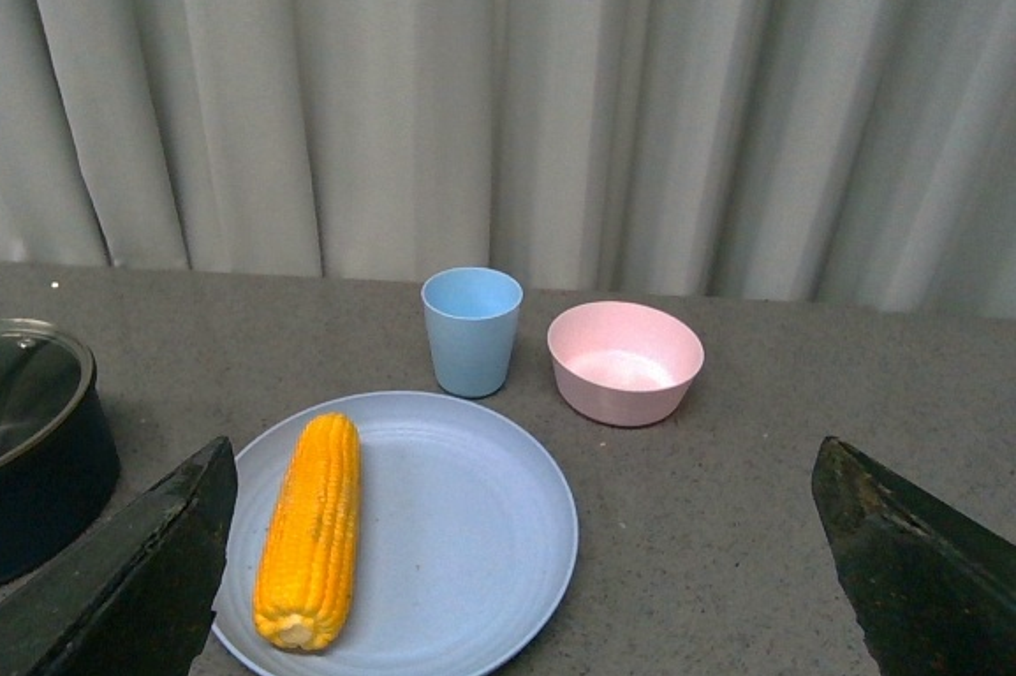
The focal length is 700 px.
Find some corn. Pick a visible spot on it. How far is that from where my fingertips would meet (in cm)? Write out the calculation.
Where the fingertips would meet: pixel (508, 454), depth ≈ 10.0 cm
Corn: pixel (305, 574), depth ≈ 35.9 cm
Forward = object depth - fingertip depth = 35.9 - 10.0 = 25.9 cm
Right of the fingertips ≈ -8.4 cm
Down from the fingertips ≈ 12.0 cm
Straight-line distance = sqrt(forward^2 + right^2 + down^2) = sqrt(25.9^2 + (-8.4)^2 + 12.0^2) = 29.8 cm
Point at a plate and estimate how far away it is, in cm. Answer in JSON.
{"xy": [471, 516], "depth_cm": 44.9}
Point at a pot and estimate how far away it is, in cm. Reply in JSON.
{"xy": [4, 463], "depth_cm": 37.7}
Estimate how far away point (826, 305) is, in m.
0.694
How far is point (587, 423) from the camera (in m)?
0.536
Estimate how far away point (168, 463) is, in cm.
50.0
